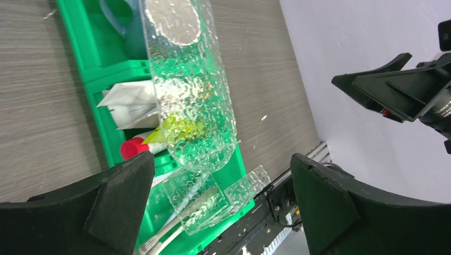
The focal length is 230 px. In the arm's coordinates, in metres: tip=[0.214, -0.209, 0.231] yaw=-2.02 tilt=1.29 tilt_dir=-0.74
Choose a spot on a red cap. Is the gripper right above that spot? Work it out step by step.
Red cap: pixel (132, 148)
Where the gripper would land: (107, 177)
Gap right in the picture ≈ 0.002 m
Gap up in the picture ≈ 0.029 m
Picture right, in the arm's axes = (cos(yaw), sin(yaw)) = (cos(-2.02), sin(-2.02)) = (-0.434, -0.901)
Picture up, in the arm's axes = (-sin(yaw), cos(yaw)) = (0.901, -0.434)
Move = gap right × picture right + gap up × picture up = 0.002 × (-0.434, -0.901) + 0.029 × (0.901, -0.434) = (0.025, -0.014) m
New position = tip + move = (0.214, -0.209) + (0.025, -0.014) = (0.239, -0.223) m
Distance to move = √(0.025² + (-0.014)²) = 0.029 m
Lined up (within 0.02 m)? 0.029 ≥ 0.02, so no
